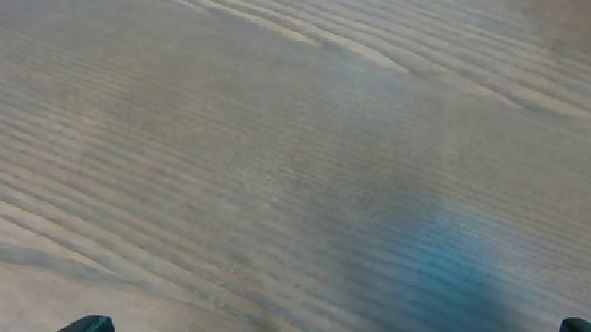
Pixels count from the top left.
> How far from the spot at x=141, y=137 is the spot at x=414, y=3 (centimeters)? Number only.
21.5
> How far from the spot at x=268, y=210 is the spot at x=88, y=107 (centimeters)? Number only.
11.8
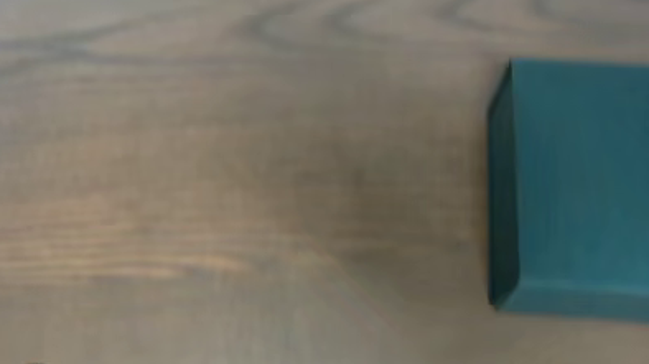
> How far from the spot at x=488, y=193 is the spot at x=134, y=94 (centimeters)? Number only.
34.4
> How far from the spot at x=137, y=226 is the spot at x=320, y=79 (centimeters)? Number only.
21.9
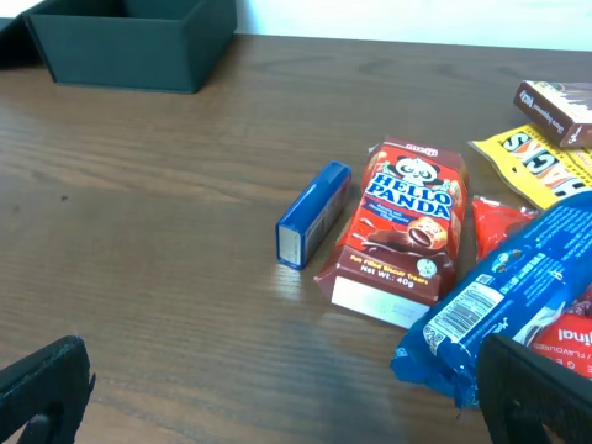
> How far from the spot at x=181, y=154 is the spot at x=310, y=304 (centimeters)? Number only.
19.8
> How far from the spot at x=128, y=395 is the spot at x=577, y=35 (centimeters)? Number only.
66.0
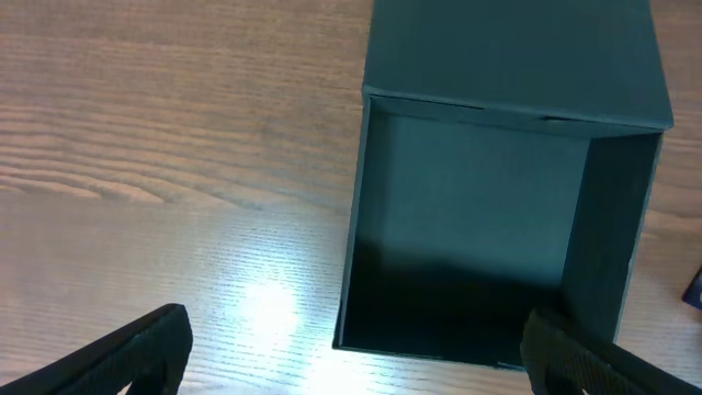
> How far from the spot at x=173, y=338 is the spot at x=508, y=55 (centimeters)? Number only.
24.5
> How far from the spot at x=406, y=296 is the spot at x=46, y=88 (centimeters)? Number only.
38.1
